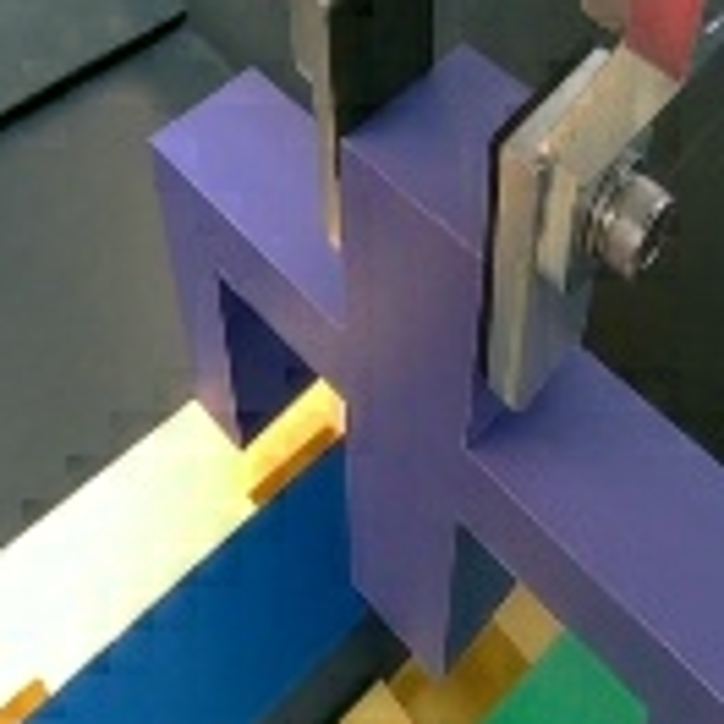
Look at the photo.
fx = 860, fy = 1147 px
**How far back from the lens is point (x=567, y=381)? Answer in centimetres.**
Roughly 15 centimetres.

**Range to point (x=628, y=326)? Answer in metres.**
I'd say 0.32 metres.

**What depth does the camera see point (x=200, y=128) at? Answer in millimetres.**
About 193 millimetres from the camera.

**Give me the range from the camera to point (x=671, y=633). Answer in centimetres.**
That's 13 centimetres.

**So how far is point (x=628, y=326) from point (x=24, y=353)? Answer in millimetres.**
~250 millimetres

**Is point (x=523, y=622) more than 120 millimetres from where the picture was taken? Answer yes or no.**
Yes.

